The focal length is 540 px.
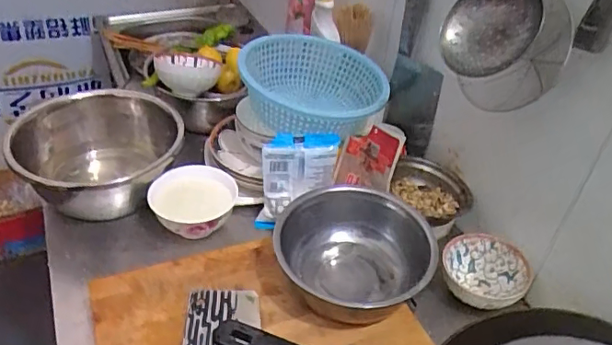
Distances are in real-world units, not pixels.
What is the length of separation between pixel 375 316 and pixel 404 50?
42.0 centimetres

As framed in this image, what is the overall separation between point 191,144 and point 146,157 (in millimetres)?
118

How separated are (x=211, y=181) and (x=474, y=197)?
405 mm

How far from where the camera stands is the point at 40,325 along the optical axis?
150.1 cm

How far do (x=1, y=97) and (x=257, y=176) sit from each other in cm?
108.9

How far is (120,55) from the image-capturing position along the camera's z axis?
137.2cm

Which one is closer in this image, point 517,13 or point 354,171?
point 517,13

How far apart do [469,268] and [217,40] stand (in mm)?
588

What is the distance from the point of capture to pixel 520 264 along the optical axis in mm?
748

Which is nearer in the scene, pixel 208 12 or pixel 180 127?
pixel 180 127

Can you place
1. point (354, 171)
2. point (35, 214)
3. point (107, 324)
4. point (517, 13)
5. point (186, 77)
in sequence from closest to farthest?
1. point (517, 13)
2. point (107, 324)
3. point (354, 171)
4. point (186, 77)
5. point (35, 214)

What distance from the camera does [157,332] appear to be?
0.640 m

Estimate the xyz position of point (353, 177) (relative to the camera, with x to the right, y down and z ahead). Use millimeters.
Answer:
(72, 7, 811)

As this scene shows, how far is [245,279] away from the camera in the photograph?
71.0cm

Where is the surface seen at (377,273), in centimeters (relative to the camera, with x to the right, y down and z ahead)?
(9.8, 13.8, 72.8)

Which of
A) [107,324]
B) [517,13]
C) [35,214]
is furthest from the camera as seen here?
[35,214]

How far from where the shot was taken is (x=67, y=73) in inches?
62.30

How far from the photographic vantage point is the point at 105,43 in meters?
1.437

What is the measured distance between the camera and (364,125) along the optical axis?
31.80 inches

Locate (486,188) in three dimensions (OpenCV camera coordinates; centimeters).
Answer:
(25.8, 2.2, 76.3)

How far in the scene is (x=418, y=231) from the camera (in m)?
0.711

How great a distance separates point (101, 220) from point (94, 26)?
85.1 centimetres

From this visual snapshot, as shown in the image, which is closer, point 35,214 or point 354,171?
point 354,171
